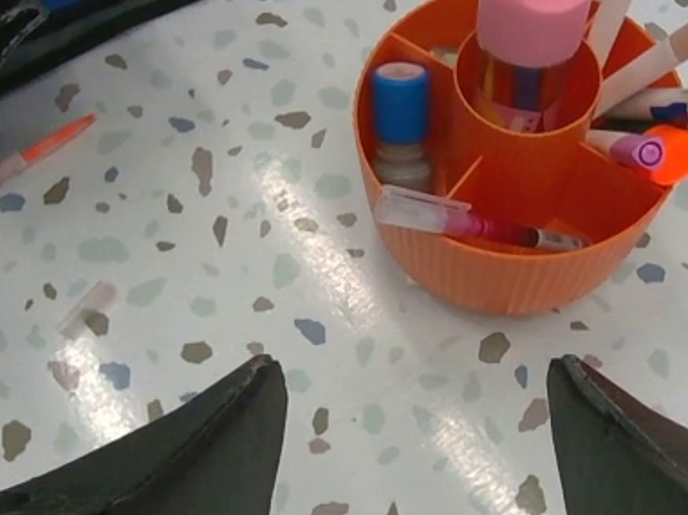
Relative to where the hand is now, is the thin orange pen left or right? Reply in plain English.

Left, no doubt.

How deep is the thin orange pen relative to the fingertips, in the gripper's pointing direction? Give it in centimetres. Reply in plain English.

About 22.8 cm along the axis.

